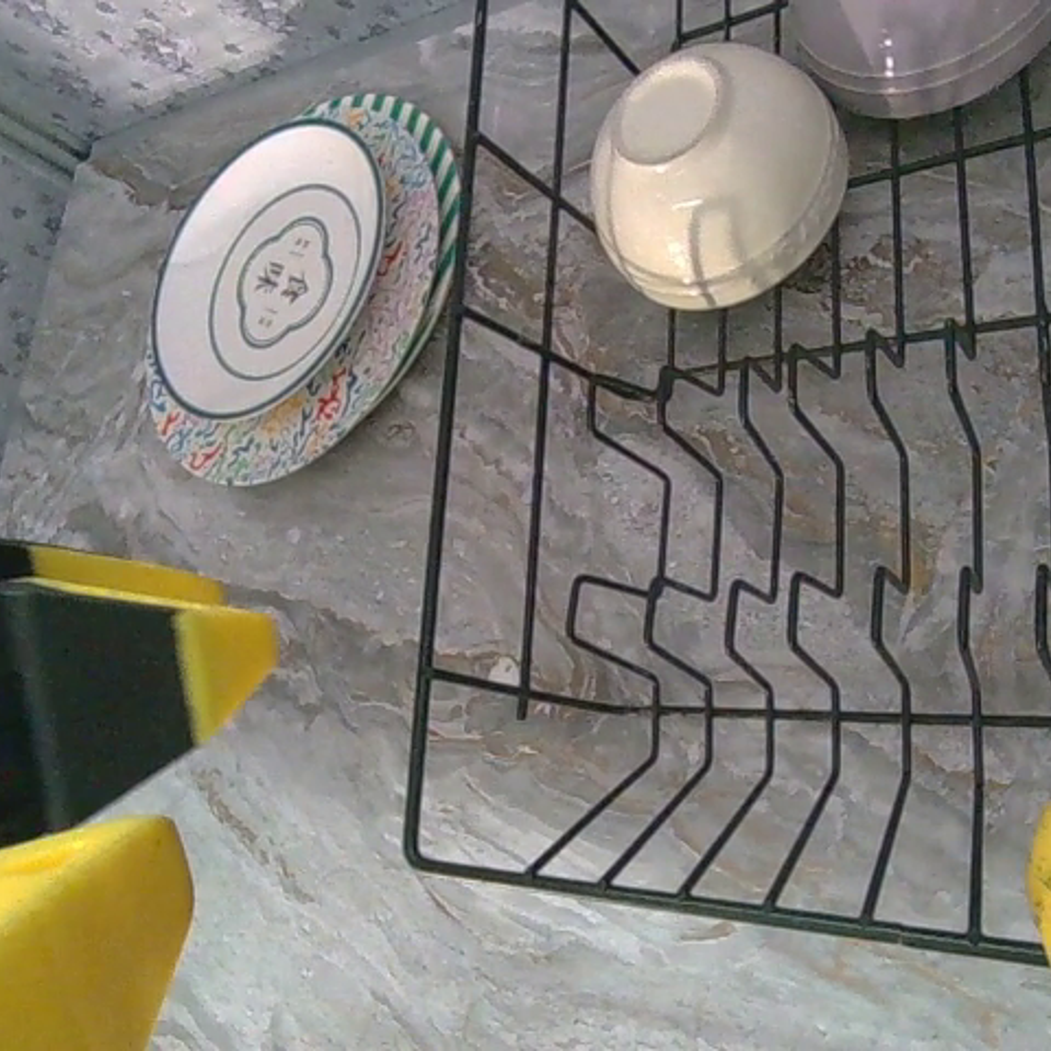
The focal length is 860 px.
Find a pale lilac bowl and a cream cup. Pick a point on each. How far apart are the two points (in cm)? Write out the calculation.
Pale lilac bowl: at (925, 44), depth ~ 32.8 cm
Cream cup: at (721, 171), depth ~ 33.4 cm
Gap across the image ~ 9.1 cm
Depth gap = 33.4 - 32.8 = 0.6 cm
Distance = sqrt(gap across the image**2 + depth gap**2) = sqrt(9.1**2 + 0.6**2) = 9.1 cm
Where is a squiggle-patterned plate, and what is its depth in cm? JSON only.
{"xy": [366, 362], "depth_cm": 49.6}
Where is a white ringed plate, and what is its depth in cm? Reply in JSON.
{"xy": [268, 274], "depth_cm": 55.0}
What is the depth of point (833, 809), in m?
0.337
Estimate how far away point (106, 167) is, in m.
0.732
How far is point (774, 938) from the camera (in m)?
0.336
